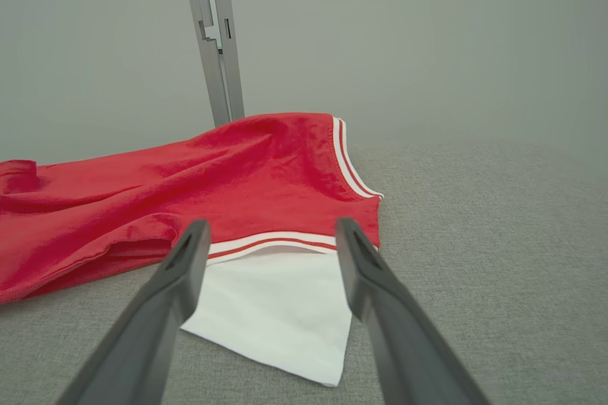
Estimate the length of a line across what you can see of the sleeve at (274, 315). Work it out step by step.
True span ≈ 9.0 cm
Edges: (258, 362), (298, 247)
Span in the image = √((298 − 258)² + (362 − 247)²) = 122 px
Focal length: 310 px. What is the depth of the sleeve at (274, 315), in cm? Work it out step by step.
Depth = focal length × true span / span in the image = 310 × 9.0 / 122 = 22.9 cm
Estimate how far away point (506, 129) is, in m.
0.687
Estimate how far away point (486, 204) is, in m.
0.309
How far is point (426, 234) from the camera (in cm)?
28.2
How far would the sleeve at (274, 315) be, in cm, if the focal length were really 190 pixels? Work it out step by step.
Depth = focal length × true span / span in the image = 190 × 9.0 / 122 = 14.0 cm
